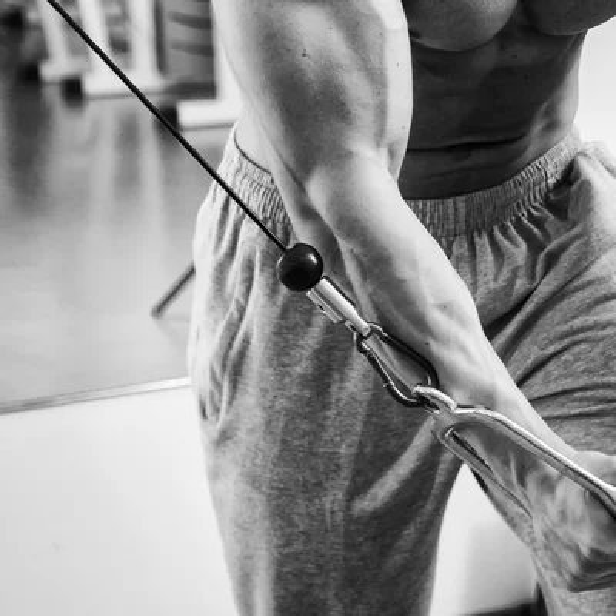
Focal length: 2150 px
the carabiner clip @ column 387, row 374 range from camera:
1.52 metres.
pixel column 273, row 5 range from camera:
1.56 metres.
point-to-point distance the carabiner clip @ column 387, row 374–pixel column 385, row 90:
0.21 metres.
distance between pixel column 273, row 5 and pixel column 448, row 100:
0.25 metres.
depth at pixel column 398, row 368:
1.54 metres.
